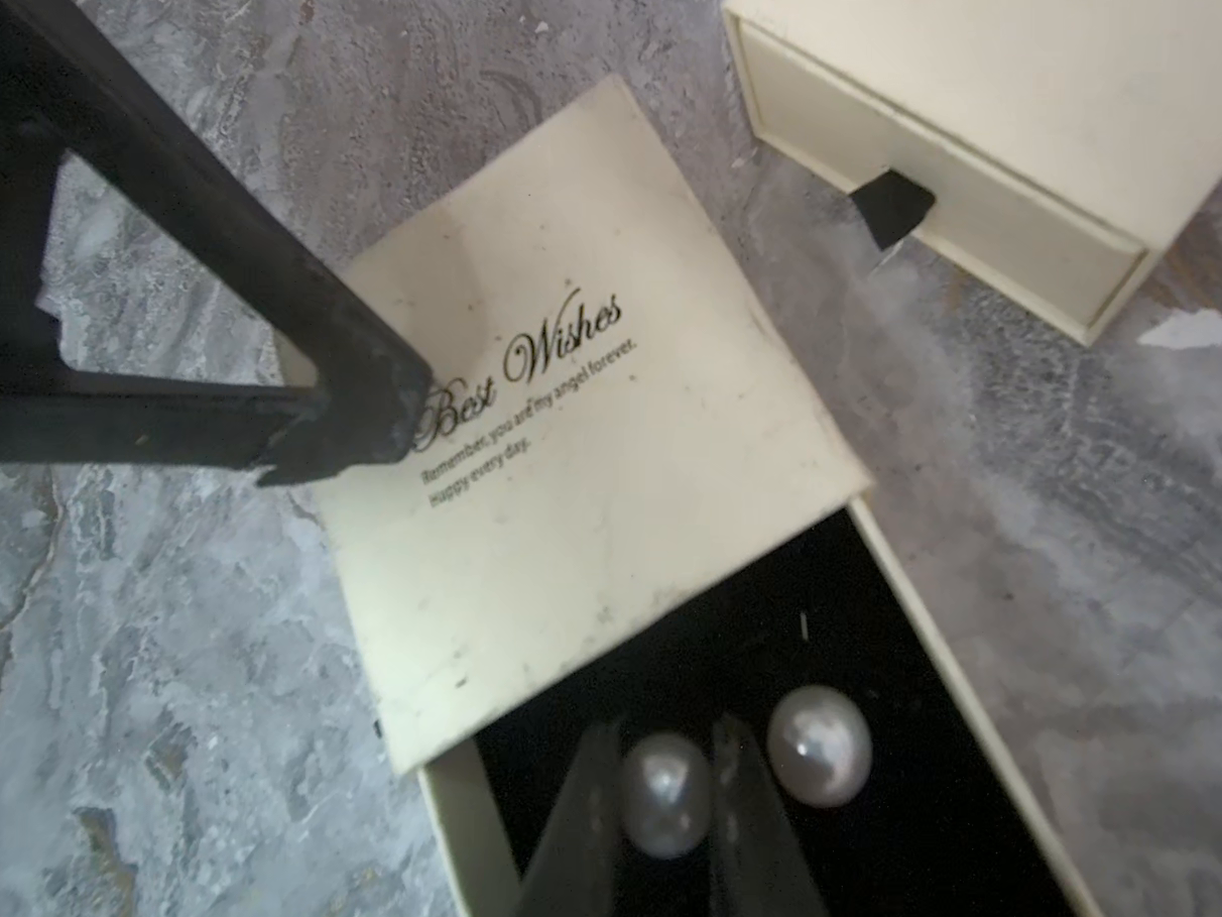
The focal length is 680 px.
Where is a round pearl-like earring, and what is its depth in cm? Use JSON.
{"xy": [665, 772], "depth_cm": 8.3}
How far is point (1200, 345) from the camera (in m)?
0.11
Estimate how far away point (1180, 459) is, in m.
0.11
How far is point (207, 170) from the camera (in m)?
0.09
